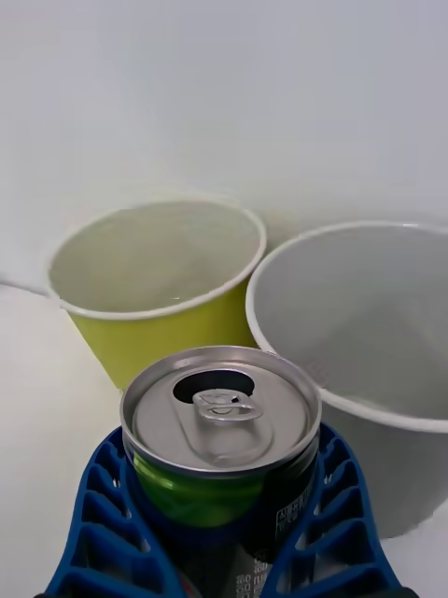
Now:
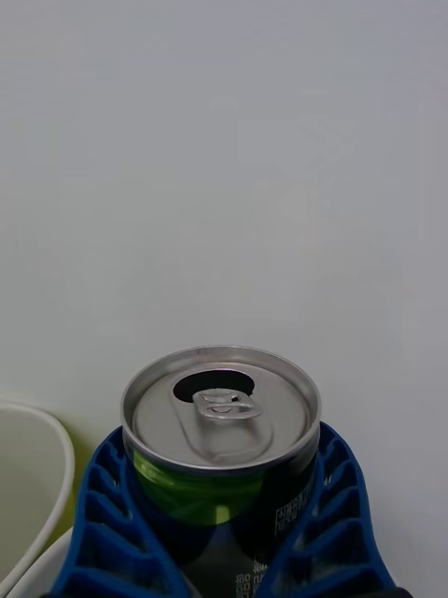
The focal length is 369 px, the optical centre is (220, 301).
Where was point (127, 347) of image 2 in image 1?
[309, 123]
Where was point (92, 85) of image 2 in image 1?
out of view
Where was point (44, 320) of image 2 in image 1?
[236, 110]
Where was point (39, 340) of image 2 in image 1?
[228, 130]
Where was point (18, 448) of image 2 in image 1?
[196, 232]
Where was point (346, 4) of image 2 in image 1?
out of view
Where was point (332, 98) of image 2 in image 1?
out of view
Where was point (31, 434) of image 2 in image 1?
[209, 218]
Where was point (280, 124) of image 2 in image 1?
out of view
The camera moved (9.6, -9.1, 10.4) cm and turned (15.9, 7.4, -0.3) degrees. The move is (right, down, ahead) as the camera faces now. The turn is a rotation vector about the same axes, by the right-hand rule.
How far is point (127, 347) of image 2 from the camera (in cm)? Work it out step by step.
Match in image 1: (309, 123)
Lens distortion: small
Without the rotation = (309, 123) rotated by (-15.9, -7.4, 0.3) degrees = (255, 240)
Shift in x = 255 - 127 = 128 px
Pixels from centre = 255 - 220 = 35 px
Depth = (focal length * move right - pixels from centre * move ahead) / shift = (369 * 9.6 - 35 * 10.4) / 128 = (3542.4 - 364) / 128 = 3178.4 / 128 = 24.8 cm
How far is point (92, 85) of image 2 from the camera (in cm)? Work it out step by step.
Match in image 1: out of view, so can't triangulate
Depth: about 20.4 cm
